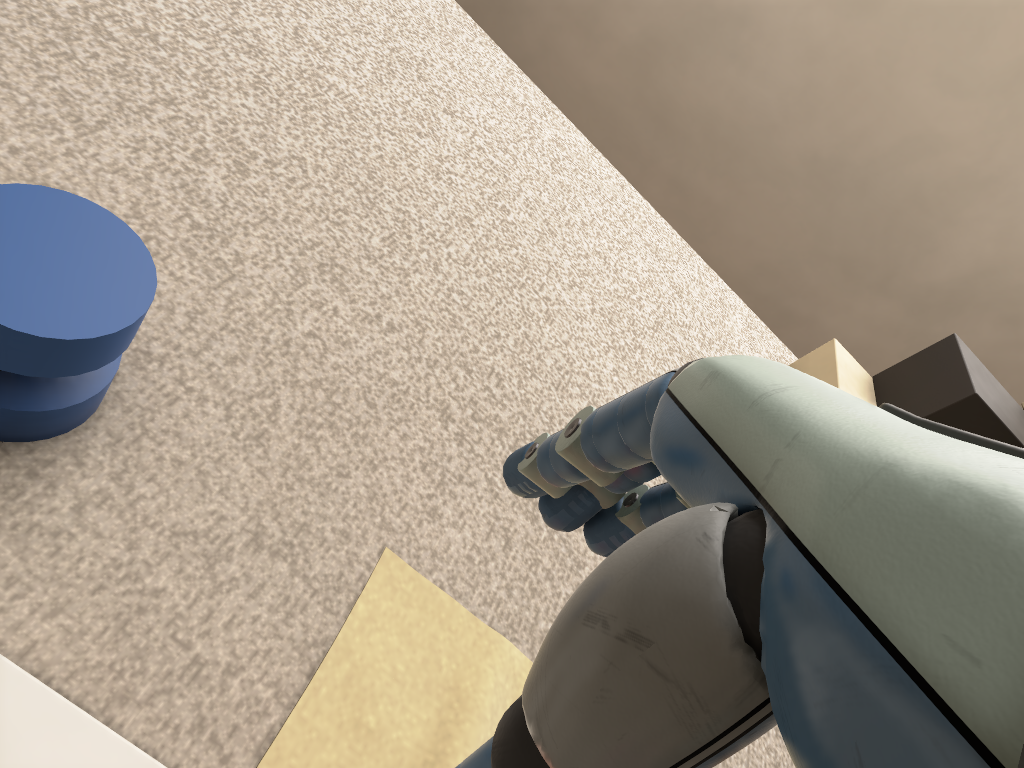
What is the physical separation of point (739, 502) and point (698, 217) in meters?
1.76

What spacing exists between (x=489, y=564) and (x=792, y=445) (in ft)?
1.16

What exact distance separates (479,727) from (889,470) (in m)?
0.33

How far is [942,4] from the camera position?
1.33m

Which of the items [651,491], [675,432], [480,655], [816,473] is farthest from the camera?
[480,655]

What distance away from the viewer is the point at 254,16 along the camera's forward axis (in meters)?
0.54

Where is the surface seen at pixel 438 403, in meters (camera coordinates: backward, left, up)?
(-0.455, 0.049, -0.013)

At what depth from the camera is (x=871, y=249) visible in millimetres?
1635

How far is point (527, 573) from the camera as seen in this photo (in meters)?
0.43

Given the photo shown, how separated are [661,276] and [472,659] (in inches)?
21.01

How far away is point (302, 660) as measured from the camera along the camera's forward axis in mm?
315

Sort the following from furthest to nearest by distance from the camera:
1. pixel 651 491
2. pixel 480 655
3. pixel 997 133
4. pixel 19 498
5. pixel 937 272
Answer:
pixel 937 272, pixel 997 133, pixel 480 655, pixel 19 498, pixel 651 491

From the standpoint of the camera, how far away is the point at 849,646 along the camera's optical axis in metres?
0.06

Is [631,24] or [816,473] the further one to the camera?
[631,24]

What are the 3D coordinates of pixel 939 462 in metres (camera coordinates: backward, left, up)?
(-0.063, -0.040, -0.007)

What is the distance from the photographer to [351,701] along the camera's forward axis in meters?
0.32

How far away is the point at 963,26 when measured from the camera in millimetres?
1342

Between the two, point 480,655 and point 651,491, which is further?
point 480,655

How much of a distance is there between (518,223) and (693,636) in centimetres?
59.7

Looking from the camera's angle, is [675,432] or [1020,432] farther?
[1020,432]

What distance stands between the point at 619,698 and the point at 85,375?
11.38 inches

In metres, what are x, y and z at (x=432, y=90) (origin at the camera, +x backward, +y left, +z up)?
(-0.666, 0.078, 0.287)

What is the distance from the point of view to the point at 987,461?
2.49 inches
